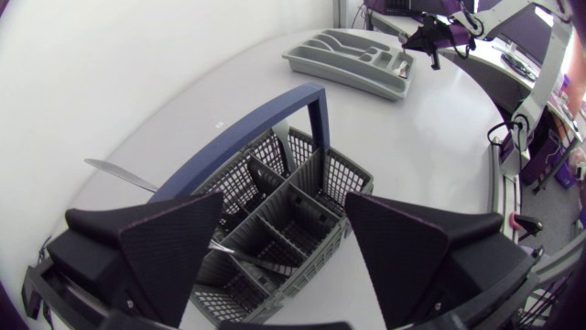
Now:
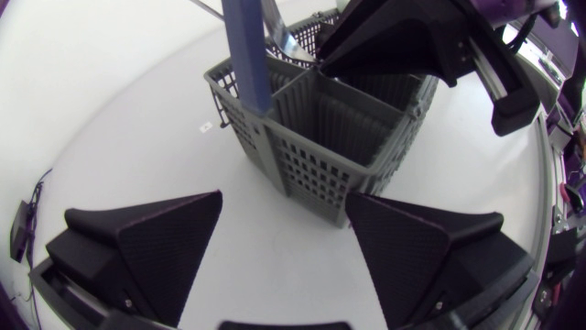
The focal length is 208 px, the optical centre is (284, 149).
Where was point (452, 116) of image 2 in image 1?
[386, 179]
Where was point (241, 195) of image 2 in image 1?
hidden
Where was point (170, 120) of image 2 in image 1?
hidden
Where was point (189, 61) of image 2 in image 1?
[154, 138]
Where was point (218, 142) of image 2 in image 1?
hidden
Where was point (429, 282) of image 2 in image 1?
on the gripper
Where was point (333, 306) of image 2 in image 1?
out of view
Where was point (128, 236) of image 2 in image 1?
on the gripper
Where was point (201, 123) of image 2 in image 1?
hidden
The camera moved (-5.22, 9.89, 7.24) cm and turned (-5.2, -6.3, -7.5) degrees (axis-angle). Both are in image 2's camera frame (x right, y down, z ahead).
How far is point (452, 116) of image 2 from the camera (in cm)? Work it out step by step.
Same point in image 1: (386, 179)
Lens distortion: too large to triangulate
Depth by eye: about 24.0 cm
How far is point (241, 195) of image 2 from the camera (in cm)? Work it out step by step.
Same point in image 1: hidden, so can't triangulate
Depth by eye: about 21.8 cm
